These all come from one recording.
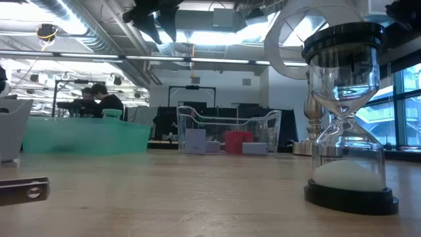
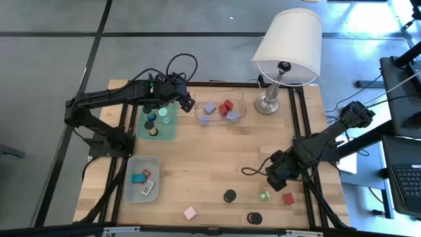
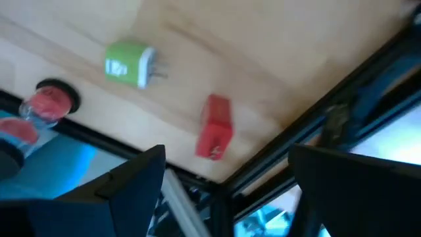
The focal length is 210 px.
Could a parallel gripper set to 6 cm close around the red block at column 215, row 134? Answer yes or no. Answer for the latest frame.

Yes

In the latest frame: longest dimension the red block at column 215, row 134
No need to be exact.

7 cm

